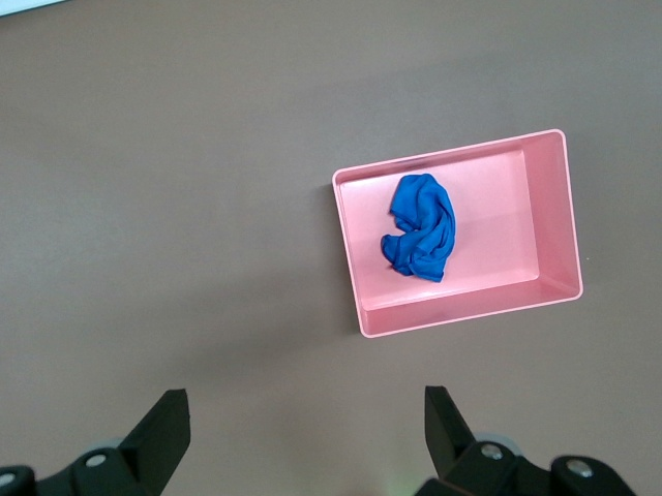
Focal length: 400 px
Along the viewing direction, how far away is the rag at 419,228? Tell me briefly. About 62.2 cm.
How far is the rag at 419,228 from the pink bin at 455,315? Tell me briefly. roughly 14.2 cm
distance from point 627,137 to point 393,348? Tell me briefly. ~50.1 cm
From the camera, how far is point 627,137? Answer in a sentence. It's roughly 62.5 cm from the lens.
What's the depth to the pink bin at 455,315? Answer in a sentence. The camera is 58.3 cm from the pink bin at 455,315.
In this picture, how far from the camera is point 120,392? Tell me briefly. About 67.7 cm from the camera.
